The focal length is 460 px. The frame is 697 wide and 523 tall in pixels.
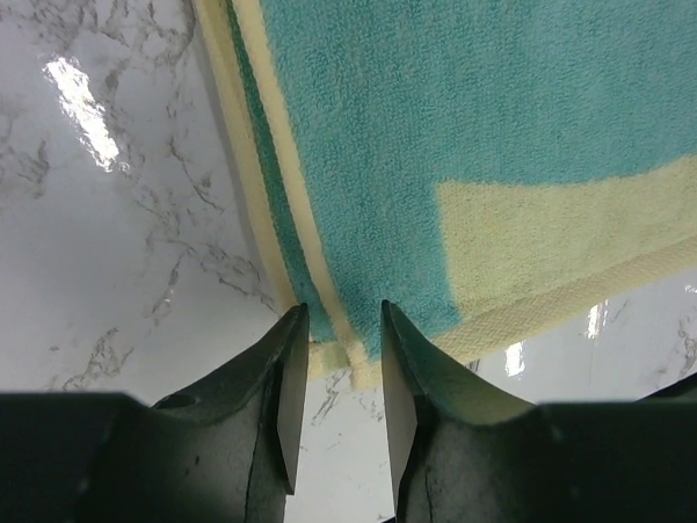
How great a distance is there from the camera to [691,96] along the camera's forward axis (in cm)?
16.1

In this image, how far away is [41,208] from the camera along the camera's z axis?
0.117 meters

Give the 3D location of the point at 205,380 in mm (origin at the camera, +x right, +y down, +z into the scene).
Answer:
(-27, 23, 86)

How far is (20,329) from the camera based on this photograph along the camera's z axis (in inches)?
5.11

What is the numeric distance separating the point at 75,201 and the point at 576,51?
0.497 feet

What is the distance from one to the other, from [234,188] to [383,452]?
14.3 cm

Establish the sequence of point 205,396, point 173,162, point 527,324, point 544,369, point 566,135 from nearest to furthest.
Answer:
1. point 205,396
2. point 173,162
3. point 566,135
4. point 527,324
5. point 544,369

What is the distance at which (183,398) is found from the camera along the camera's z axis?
7.6 cm

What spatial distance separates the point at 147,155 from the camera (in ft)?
0.392

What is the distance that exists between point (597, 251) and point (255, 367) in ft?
0.488

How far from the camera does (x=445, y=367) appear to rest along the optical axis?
0.092 meters

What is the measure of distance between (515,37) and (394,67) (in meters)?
0.038

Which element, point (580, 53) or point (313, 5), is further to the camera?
point (580, 53)

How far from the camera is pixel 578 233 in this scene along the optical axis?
6.79 inches

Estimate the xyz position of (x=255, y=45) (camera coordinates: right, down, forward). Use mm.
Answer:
(-22, -52, 108)

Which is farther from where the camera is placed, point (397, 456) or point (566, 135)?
point (566, 135)

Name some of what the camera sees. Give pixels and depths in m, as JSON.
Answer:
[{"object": "towel", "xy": [457, 107], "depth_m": 0.134}]

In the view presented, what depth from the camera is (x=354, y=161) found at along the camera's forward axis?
5.17 inches
